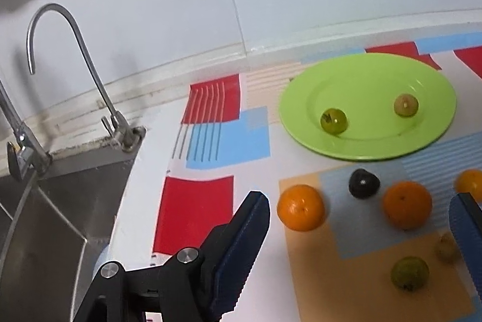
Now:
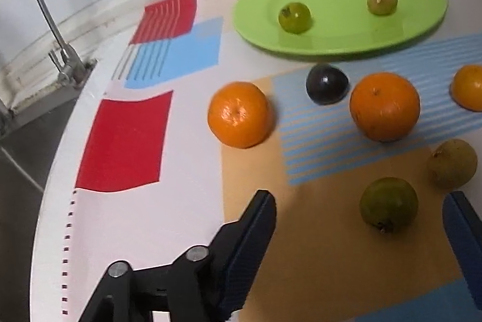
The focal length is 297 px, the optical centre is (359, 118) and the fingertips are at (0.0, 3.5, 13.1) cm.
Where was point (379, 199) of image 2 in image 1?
[403, 270]
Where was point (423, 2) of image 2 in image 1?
[437, 103]
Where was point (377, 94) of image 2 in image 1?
[403, 198]
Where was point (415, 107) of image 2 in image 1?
[428, 206]
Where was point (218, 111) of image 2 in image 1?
[287, 206]
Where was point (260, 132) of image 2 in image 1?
[318, 221]
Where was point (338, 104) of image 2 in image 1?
[372, 199]
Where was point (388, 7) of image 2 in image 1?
[411, 111]
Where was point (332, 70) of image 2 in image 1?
[369, 174]
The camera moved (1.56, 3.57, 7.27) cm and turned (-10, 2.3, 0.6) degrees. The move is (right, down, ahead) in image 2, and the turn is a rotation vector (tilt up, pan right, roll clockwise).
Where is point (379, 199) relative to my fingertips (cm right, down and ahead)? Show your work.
Match in image 1: (403, 270)
Lens distortion: too large to triangulate
Estimated depth ≈ 13.0 cm
Right of the camera = (x − centre x) × depth / focal length = (379 − 359) × 13.0 / 297 = 0.9 cm
Down from the camera = (y − centre y) × depth / focal length = (199 − 118) × 13.0 / 297 = 3.5 cm
From the fingertips = (right, down, depth) − fingertips = (0.9, 3.5, 13.0) − (0.0, 3.5, 13.1) = (0.9, 0.0, -0.1) cm
Is that point where the fingertips would close? yes
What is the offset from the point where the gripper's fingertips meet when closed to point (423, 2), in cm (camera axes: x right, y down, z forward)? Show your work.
Match in image 1: (437, 103)
Lens distortion: too large to triangulate
Estimated depth ≈ 27.0 cm
Right of the camera ≈ 6.3 cm
Down from the camera ≈ -11.4 cm
From the fingertips = (right, down, depth) − fingertips = (6.3, -11.4, 27.0) − (0.0, 3.5, 13.1) = (6.3, -14.9, 13.9) cm
Is that point where the fingertips would close? no
